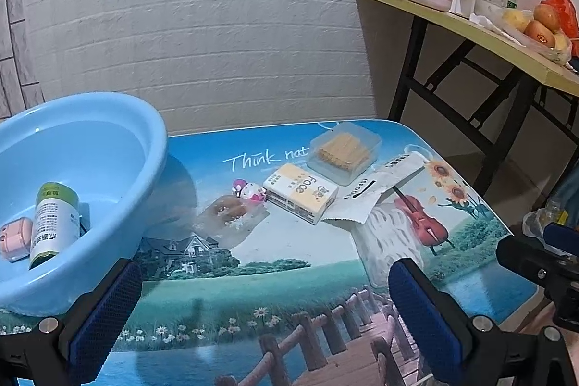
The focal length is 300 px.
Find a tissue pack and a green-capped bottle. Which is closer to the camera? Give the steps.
Tissue pack: at (300, 191), depth ~ 28.2 cm
Green-capped bottle: at (54, 224), depth ~ 19.5 cm
Comparison: 19.5 < 28.2
Closer: green-capped bottle
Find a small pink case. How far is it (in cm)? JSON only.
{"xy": [14, 238], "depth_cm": 19.8}
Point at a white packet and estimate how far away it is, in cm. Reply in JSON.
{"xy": [375, 186], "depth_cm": 27.7}
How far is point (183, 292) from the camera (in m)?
0.214
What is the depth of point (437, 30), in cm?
68.0
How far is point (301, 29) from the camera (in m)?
0.735
